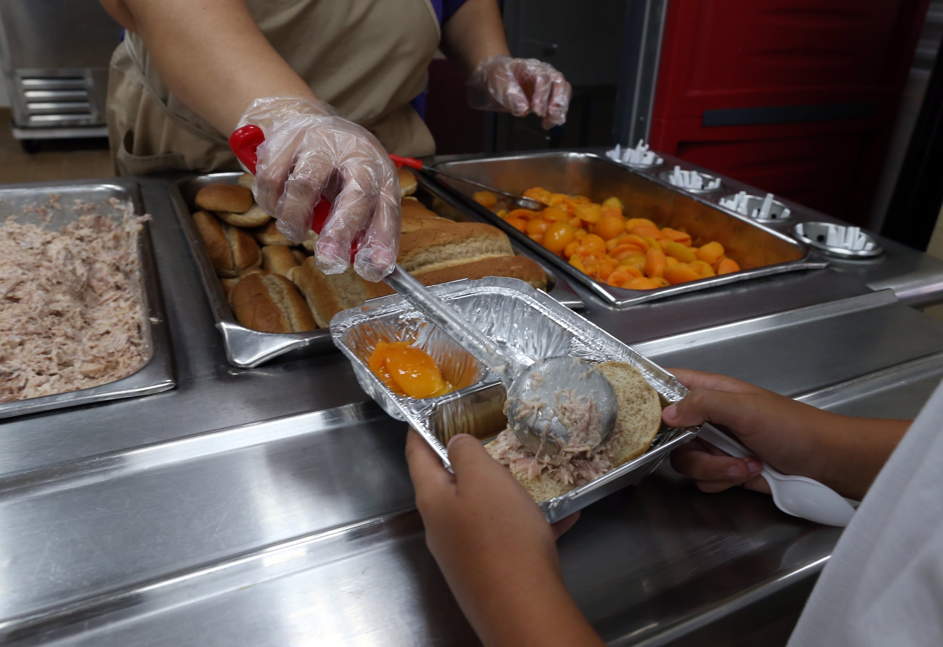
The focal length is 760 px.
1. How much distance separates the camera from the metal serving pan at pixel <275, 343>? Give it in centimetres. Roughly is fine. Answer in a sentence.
It's about 57 cm away.
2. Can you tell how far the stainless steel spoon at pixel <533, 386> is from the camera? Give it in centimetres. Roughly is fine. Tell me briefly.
45 cm from the camera.
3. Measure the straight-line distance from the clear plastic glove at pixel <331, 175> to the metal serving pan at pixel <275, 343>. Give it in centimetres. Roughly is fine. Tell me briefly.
Approximately 13 cm.
